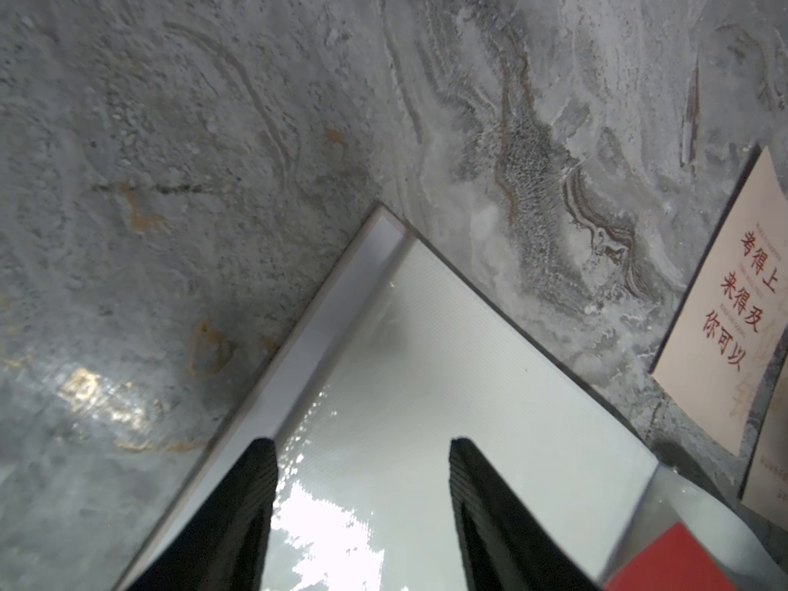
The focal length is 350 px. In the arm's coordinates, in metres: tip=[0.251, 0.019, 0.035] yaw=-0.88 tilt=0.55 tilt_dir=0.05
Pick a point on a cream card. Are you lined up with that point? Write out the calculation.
Cream card: pixel (748, 290)
Going straight down, the gripper lands at: (345, 427)
Error right in the image ~ 0.254 m
Error up in the image ~ 0.033 m
Image right, in the arm's axes = (cos(yaw), sin(yaw)) = (cos(-0.88), sin(-0.88)) = (0.637, -0.771)
Image up, in the arm's axes = (-sin(yaw), cos(yaw)) = (0.771, 0.637)
Move = error right * image right + error up * image up = 0.254 * (0.637, -0.771) + 0.033 * (0.771, 0.637) = (0.187, -0.175) m
Target = tip + move = (0.251, 0.019) + (0.187, -0.175) = (0.438, -0.156) m
Length of the move = sqrt(0.187**2 + (-0.175)**2) = 0.256 m
Lined up (within 0.02 m)? 0.256 >= 0.02, so no
